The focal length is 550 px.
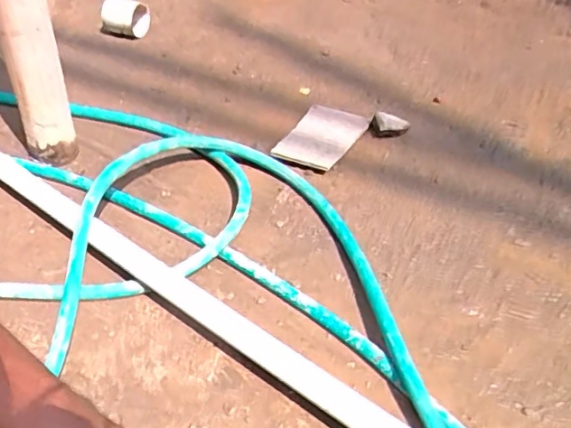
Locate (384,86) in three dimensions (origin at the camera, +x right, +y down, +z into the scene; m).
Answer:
(0.179, -0.233, 1.067)

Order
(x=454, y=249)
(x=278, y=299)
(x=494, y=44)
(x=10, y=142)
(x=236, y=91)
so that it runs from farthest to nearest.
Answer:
1. (x=494, y=44)
2. (x=236, y=91)
3. (x=10, y=142)
4. (x=454, y=249)
5. (x=278, y=299)

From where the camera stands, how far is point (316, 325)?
64.9 cm

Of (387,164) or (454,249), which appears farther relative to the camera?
(387,164)

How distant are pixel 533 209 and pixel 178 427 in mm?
570

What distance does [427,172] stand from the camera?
2.804ft

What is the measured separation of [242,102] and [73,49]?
0.38 meters

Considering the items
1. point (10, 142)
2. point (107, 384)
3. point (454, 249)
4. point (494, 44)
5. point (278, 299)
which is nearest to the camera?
point (107, 384)

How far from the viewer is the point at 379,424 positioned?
520 mm

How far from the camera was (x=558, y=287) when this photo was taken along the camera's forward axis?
2.327ft

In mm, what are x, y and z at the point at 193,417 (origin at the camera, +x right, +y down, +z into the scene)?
(-96, 214, 563)

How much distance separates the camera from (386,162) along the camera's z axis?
0.87 metres

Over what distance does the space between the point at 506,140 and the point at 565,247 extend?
0.23 metres

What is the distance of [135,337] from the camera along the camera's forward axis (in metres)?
0.62

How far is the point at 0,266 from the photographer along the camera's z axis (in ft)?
2.24

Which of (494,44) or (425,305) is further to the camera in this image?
(494,44)

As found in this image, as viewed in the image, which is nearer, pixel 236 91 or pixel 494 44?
pixel 236 91

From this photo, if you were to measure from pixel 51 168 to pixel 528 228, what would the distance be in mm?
681

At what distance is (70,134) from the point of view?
81.4cm

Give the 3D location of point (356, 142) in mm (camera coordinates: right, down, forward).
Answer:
(109, -112, 900)

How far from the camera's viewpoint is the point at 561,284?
712 mm

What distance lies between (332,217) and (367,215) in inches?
2.10

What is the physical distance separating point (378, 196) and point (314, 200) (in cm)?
9.4
